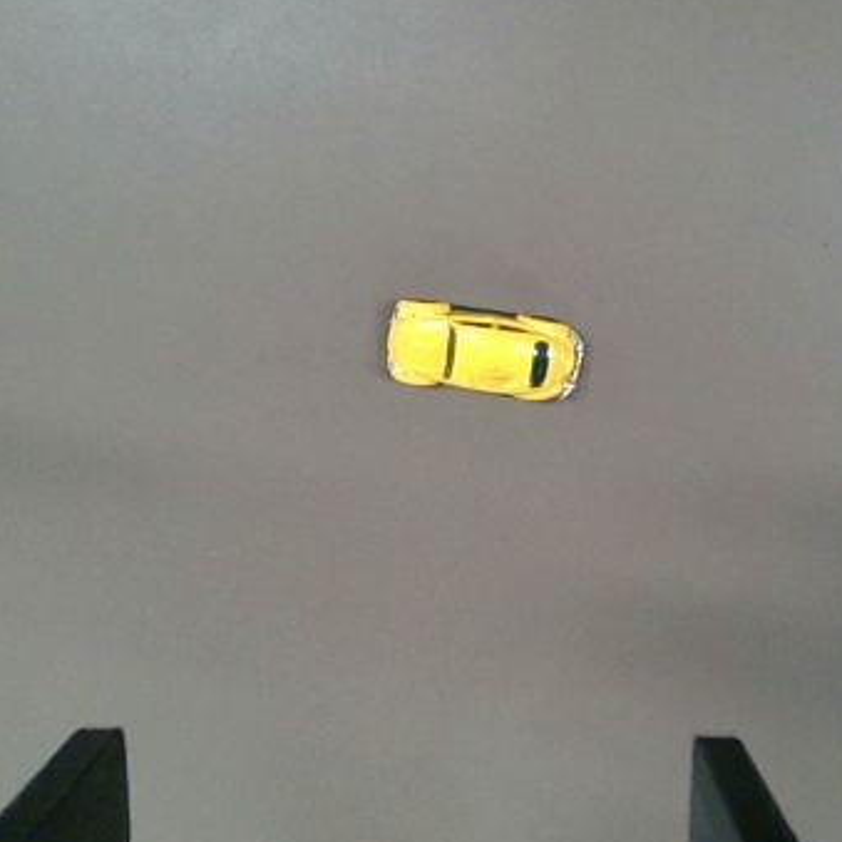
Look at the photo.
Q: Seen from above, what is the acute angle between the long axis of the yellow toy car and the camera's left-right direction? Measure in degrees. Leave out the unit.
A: 6
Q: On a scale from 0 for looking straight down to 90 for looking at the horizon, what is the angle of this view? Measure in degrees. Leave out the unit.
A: 15
